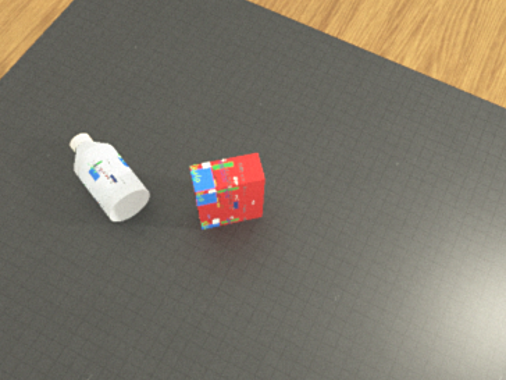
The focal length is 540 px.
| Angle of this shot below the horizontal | 63 degrees |
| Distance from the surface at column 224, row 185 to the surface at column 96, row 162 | 201 mm |
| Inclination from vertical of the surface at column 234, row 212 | 0 degrees |
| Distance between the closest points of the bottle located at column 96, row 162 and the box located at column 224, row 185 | 66 mm |
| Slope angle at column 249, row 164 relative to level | 0 degrees |
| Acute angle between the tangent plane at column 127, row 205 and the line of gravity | 1 degree |
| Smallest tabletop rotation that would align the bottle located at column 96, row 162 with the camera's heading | 40 degrees |
